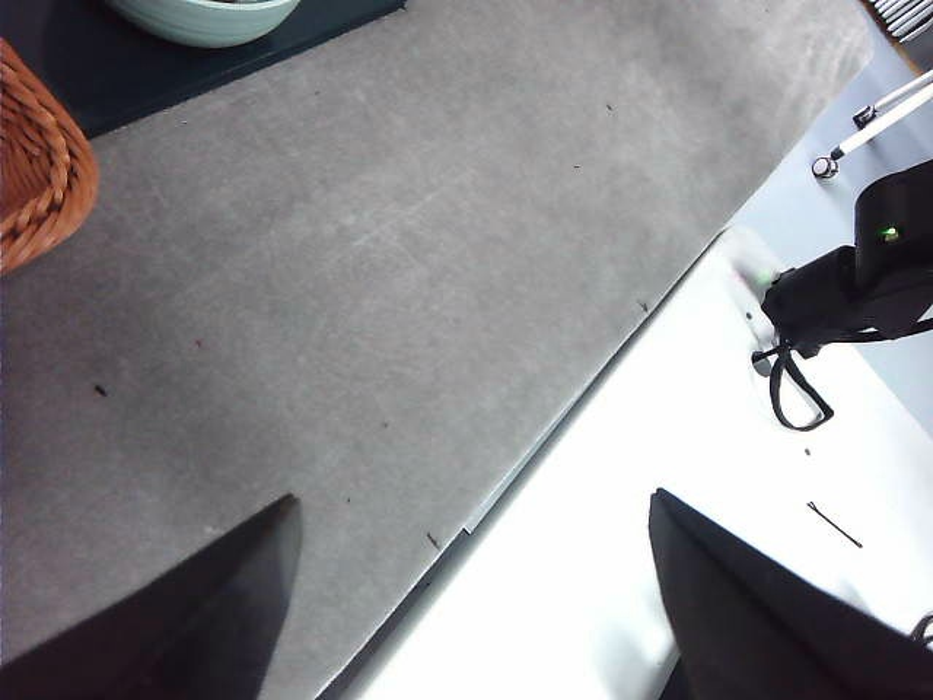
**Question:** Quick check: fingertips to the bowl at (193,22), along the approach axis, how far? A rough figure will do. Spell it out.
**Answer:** Two hundred twenty-two millimetres

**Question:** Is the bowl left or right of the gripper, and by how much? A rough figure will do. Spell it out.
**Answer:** Left by one hundred twenty-seven millimetres

